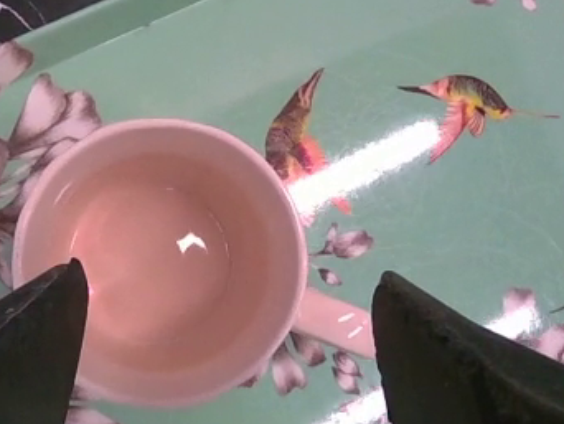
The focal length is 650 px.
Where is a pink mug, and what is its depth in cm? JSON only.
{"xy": [182, 226], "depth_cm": 28.1}
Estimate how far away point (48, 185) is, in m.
0.191
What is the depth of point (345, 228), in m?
0.296
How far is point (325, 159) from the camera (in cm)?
29.8
